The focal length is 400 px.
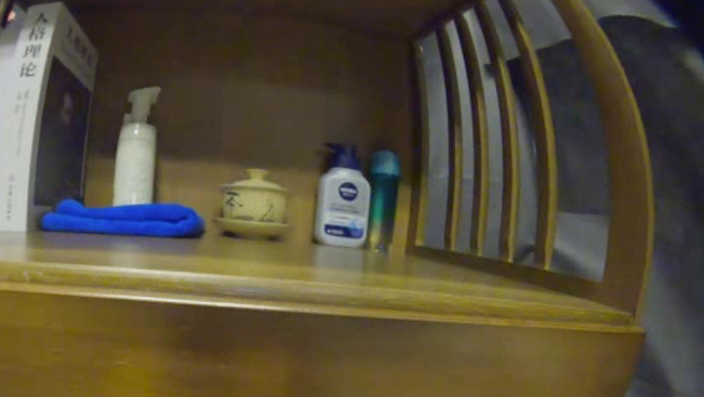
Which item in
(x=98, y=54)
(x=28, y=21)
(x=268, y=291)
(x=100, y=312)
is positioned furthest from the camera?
(x=98, y=54)

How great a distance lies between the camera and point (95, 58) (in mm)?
409

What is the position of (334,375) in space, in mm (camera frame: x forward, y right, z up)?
(126, -3, -67)

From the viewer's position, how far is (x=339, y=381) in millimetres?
126

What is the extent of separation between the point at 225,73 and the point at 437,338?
46.0 cm

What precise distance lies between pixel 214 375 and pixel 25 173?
0.277m

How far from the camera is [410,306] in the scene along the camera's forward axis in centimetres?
14.3

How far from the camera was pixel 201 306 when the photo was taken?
0.375 ft

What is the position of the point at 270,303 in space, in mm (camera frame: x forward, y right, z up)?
(125, -26, -39)

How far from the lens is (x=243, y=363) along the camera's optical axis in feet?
0.380

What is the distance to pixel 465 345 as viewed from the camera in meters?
0.145

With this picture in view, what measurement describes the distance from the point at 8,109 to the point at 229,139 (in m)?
0.263

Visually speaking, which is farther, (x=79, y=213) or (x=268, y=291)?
(x=79, y=213)

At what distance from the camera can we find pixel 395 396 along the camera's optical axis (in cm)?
13.3

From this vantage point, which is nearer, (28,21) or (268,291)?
(268,291)

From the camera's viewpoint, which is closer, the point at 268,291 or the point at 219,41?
the point at 268,291

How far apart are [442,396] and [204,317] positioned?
10.0 centimetres

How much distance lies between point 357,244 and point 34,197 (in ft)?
1.139

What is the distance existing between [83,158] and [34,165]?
14.2 centimetres

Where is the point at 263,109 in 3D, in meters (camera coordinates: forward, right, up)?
(0.495, -0.101, 0.131)

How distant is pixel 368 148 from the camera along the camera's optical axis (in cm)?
53.6

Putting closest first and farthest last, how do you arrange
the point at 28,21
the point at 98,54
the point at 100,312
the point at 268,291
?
the point at 100,312 → the point at 268,291 → the point at 28,21 → the point at 98,54

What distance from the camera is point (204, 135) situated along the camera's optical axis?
466 millimetres
